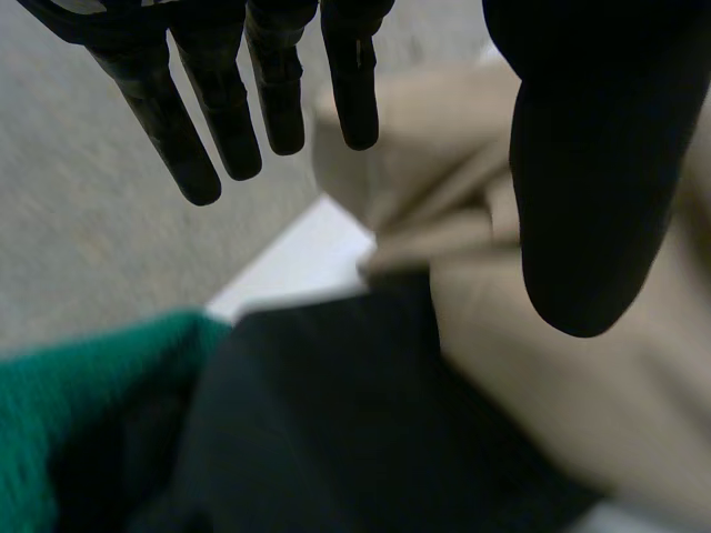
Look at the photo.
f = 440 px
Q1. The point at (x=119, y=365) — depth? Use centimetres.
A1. 17 centimetres.

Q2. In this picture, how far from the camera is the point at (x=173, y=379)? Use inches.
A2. 8 inches.

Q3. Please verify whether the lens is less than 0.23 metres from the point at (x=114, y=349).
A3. Yep.

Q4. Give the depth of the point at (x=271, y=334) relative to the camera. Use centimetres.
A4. 20 centimetres.

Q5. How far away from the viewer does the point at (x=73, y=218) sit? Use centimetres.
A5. 50 centimetres.

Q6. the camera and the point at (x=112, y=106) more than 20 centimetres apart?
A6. Yep.

